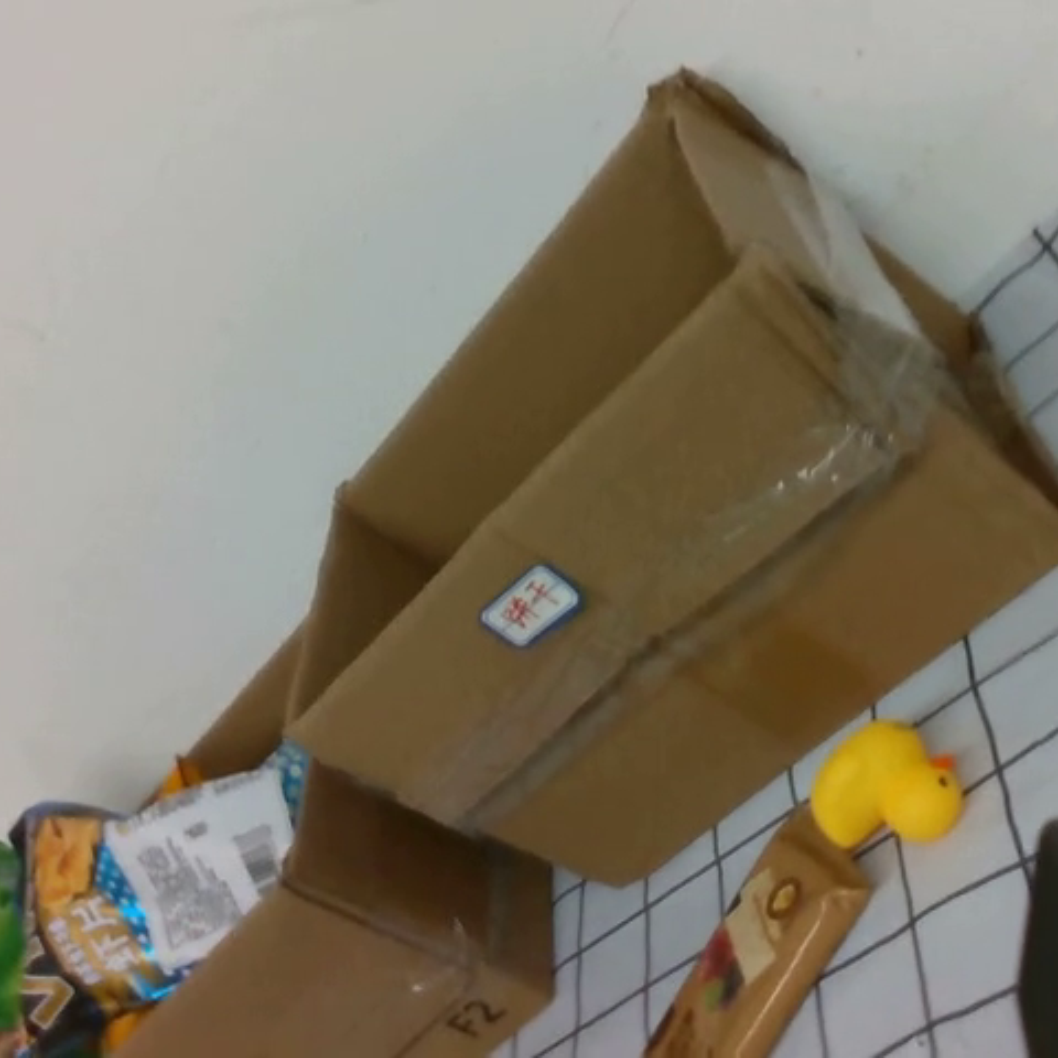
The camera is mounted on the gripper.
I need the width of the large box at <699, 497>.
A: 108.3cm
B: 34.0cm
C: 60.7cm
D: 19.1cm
B: 34.0cm
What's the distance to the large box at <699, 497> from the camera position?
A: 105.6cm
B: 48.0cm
B: 48.0cm
